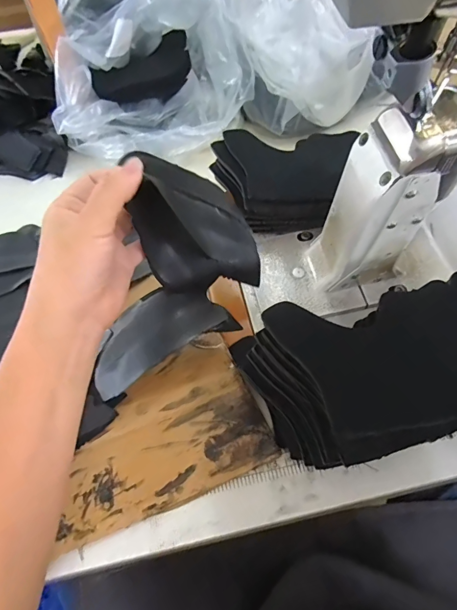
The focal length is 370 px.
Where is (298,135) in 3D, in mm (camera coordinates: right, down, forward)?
(99, -241, 535)

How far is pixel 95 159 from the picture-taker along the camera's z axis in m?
0.527

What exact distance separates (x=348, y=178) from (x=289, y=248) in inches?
4.74

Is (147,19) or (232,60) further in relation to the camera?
(232,60)

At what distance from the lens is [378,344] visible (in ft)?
0.913

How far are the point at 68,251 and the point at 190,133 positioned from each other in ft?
1.113

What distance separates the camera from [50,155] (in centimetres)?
53.7

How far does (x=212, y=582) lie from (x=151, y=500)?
8.52 inches

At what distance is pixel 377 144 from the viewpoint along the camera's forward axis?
0.255 m

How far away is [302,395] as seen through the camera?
27.4 cm

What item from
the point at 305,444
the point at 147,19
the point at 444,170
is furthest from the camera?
the point at 147,19

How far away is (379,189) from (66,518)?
332mm

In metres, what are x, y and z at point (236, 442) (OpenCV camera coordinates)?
(0.007, 0.114, 0.308)

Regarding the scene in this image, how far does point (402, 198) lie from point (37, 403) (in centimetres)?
26.2

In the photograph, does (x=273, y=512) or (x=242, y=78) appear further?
(x=242, y=78)

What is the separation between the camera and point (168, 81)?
0.516 metres

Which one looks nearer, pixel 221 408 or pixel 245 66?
pixel 221 408

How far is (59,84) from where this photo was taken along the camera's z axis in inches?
19.13

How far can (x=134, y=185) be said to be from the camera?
0.771 feet

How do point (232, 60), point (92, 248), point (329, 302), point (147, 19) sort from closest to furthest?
point (92, 248)
point (329, 302)
point (147, 19)
point (232, 60)

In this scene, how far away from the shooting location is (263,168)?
0.386 metres

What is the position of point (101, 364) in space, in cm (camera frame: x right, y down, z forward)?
(-11.2, 5.3, 33.1)

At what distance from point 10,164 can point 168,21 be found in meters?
0.289
